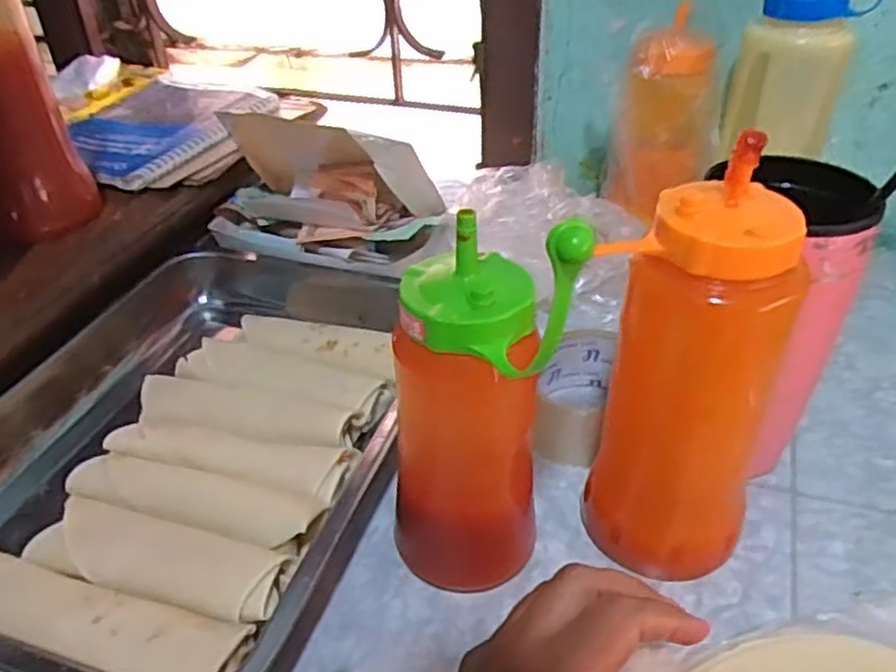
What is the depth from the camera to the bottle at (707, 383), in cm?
35.6
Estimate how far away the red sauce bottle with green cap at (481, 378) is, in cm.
36.0
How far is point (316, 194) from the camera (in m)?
0.560
